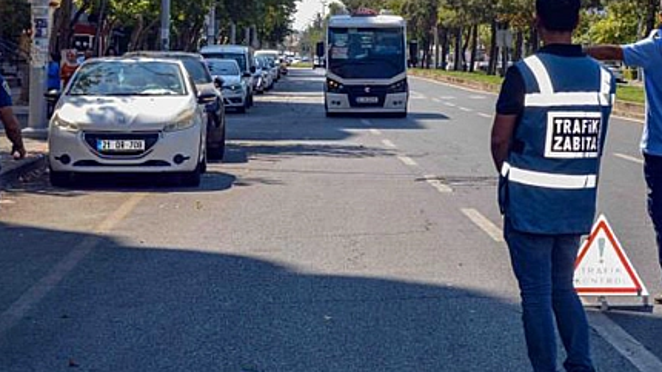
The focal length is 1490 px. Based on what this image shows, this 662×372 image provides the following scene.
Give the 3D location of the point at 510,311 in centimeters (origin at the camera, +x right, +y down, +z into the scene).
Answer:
(110, 77, 909)

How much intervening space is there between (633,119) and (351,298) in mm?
32605

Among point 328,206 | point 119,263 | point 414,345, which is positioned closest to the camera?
point 414,345

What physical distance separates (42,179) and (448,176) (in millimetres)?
5178

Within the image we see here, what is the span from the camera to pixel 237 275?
10.6 m

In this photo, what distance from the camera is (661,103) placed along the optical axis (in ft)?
30.3

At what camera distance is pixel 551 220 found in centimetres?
636

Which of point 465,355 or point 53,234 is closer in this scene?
point 465,355

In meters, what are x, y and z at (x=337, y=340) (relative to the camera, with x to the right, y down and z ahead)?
(0.04, 0.85, 8.16)

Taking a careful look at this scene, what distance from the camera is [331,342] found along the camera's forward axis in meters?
8.12

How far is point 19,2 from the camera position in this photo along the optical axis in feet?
150

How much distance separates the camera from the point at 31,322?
8.79 meters

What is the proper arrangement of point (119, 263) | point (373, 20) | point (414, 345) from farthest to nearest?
point (373, 20), point (119, 263), point (414, 345)

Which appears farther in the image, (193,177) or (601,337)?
(193,177)

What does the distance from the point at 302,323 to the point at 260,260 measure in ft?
8.84

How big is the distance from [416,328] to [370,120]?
91.9 ft

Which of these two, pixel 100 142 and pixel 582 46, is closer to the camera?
pixel 582 46

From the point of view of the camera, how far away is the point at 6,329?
853cm

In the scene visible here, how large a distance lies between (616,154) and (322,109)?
20.3 meters

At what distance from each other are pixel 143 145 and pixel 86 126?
685 millimetres

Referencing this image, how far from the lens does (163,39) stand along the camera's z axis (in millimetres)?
45141

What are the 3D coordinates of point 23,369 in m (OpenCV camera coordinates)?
(-1.53, 0.92, 7.44)

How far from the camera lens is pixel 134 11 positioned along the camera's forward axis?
4556 centimetres
